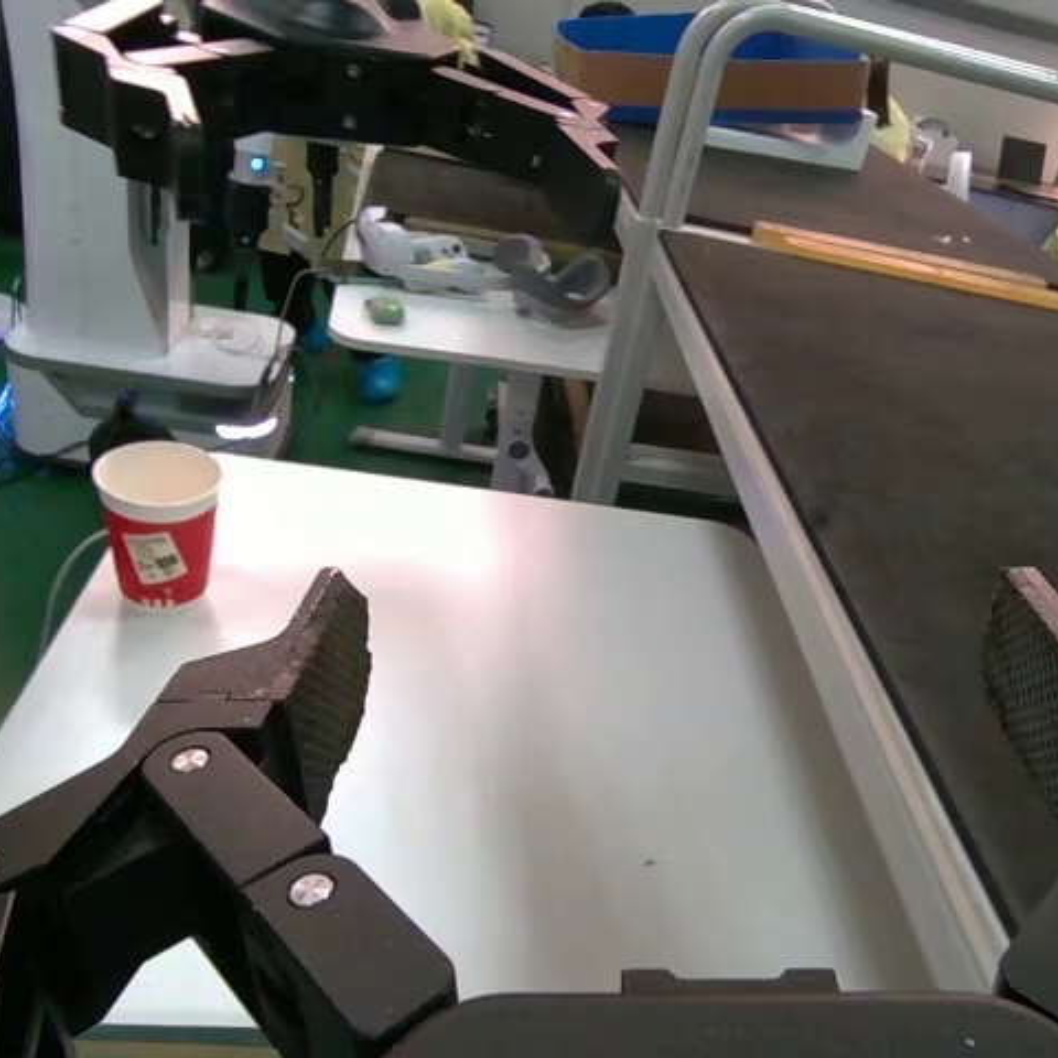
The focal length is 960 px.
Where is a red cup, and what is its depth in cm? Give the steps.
Pixel: (153, 474)
Edge pixels: (156, 441), (156, 607)
Size in the image = 607 - 441 = 166 px
True size ~ 11.9 cm
Depth = focal length * true size / size in the image = 960 * 11.9 / 166 = 68.8 cm
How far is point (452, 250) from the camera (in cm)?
153.6
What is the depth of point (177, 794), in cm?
9.4
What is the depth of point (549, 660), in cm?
73.9
